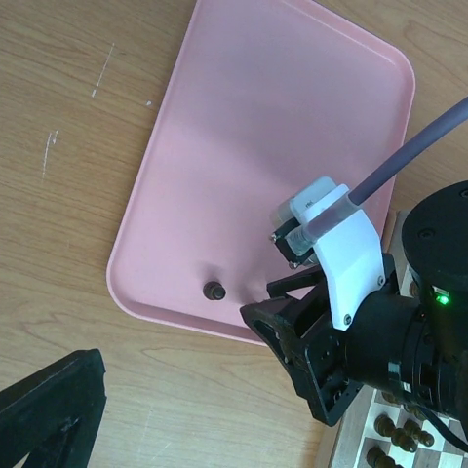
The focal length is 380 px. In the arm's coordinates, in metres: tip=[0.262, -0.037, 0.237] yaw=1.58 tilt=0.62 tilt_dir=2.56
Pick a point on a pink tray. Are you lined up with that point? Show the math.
Pink tray: at (285, 97)
Going straight down, the gripper lands at: (177, 296)
Gap right in the image ≈ 0.091 m
Gap up in the image ≈ 0.176 m
Image right, in the arm's axes = (cos(yaw), sin(yaw)) = (cos(1.58), sin(1.58)) = (-0.009, 1.000)
Image up, in the arm's axes = (-sin(yaw), cos(yaw)) = (-1.000, -0.009)
Move = gap right * image right + gap up * image up = 0.091 * (-0.009, 1.000) + 0.176 * (-1.000, -0.009) = (-0.177, 0.089) m
New position = tip + move = (0.262, -0.037) + (-0.177, 0.089) = (0.085, 0.052) m
Length of the move = sqrt((-0.177)^2 + 0.089^2) = 0.198 m
Lined up (within 0.02 m)? 0.198 >= 0.02, so no
